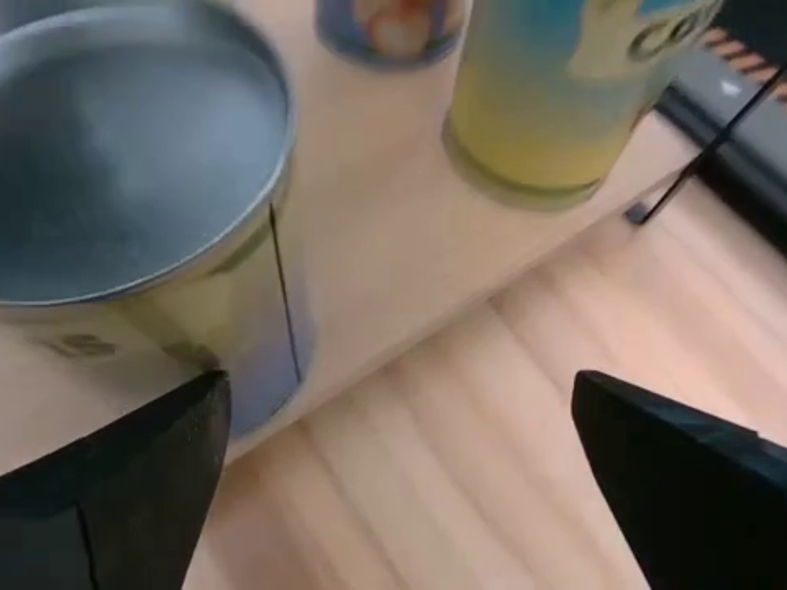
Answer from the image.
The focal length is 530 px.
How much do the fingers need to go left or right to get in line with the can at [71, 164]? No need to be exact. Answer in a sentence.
Measured sideways from the fingers, the position of the can at [71, 164] is 6 cm left.
